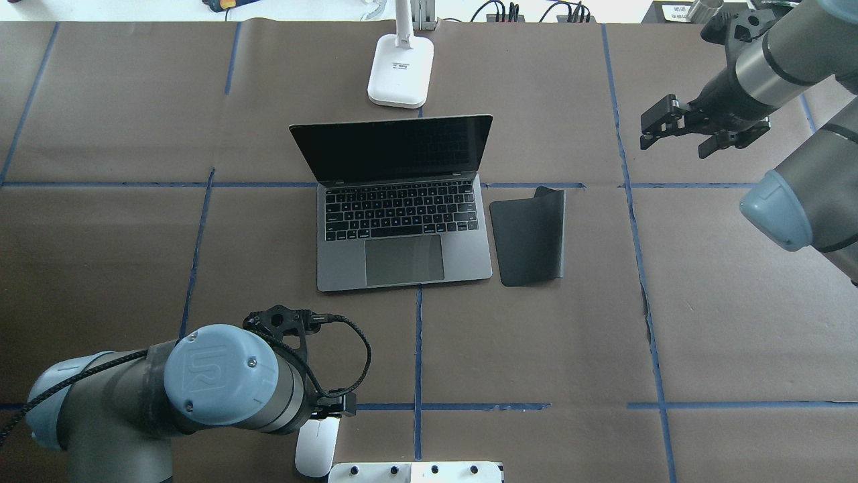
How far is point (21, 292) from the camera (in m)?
0.82
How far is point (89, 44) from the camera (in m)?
1.02
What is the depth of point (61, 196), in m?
0.88
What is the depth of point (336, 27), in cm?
103.2
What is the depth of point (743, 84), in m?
0.51
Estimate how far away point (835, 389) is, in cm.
77.1
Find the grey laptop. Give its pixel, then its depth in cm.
(417, 186), 88.9 cm
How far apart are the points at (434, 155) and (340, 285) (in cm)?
30.3
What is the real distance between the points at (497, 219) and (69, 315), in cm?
76.2
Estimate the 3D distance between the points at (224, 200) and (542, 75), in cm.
68.9
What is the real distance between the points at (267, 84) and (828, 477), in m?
1.21
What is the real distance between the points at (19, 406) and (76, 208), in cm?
34.6
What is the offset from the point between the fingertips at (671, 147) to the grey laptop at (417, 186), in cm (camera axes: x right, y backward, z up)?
-38.1, -19.8, -3.4
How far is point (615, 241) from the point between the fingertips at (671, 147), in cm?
21.7
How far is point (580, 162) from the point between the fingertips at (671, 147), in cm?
23.5
